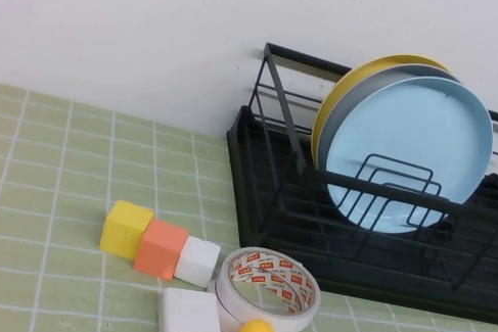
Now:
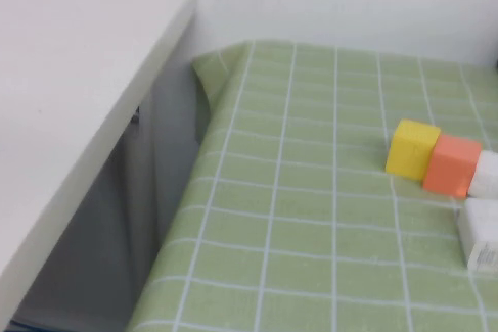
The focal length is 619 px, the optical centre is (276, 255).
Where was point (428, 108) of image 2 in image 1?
[155, 180]
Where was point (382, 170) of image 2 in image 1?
[97, 248]
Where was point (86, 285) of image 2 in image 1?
out of view
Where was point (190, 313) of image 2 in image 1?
out of view
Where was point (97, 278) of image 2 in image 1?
out of view
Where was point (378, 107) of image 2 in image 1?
[105, 175]
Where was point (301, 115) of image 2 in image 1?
[20, 180]
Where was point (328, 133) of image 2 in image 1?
[47, 202]
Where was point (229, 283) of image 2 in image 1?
out of view
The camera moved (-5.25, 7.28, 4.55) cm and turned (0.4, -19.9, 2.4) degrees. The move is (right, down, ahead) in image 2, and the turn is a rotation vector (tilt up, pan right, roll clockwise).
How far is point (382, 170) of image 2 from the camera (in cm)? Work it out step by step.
In image 1: (97, 248)
Lens distortion: small
With the camera's turn undone = (97, 248) rotated by (-0.4, 19.9, -2.4) degrees = (317, 255)
Disparity in y = 255 - 170 = 85 px
Pixels from centre = 255 - 255 = 0 px
Depth = (focal length * move down - pixels from centre * move ahead) / disparity = (619 * 7.28 - 0 * 4.55) / 85 = (4506.32 - 0) / 85 = 4506.32 / 85 = 53.0 cm
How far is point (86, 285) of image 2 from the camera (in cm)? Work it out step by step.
In image 1: out of view, so can't triangulate
Depth by eye: about 100.6 cm
